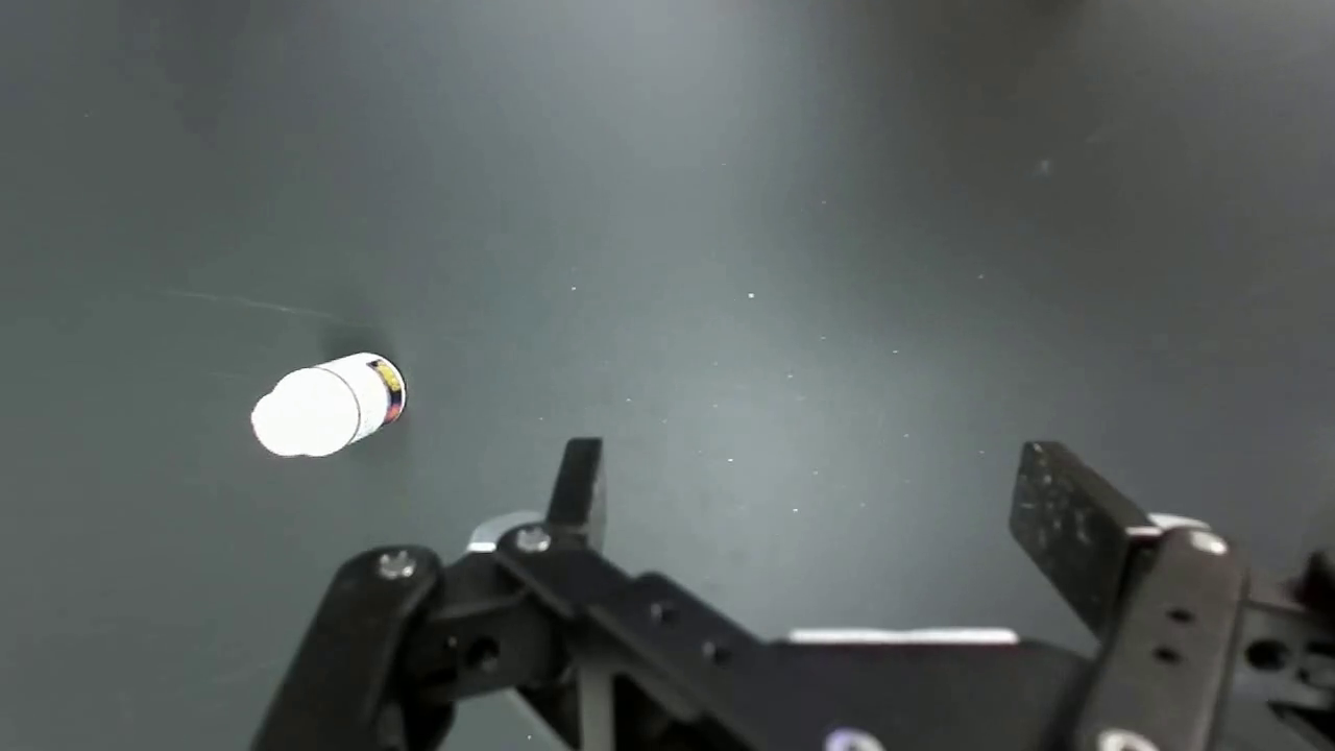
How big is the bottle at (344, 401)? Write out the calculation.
Actual size ≈ 10.7 cm
Edges: (254, 432), (405, 382)
Size in the image = sqrt((405 - 254)^2 + (432 - 382)^2) = 159 px
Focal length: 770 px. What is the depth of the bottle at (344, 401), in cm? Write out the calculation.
Depth = focal length * actual size / size in the image = 770 * 10.7 / 159 = 51.8 cm
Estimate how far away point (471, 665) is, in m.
0.11
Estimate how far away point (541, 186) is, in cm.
51.7
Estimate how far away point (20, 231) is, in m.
0.57
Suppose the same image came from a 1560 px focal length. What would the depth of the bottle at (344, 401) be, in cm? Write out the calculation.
Depth = focal length * actual size / size in the image = 1560 * 10.7 / 159 = 105.0 cm
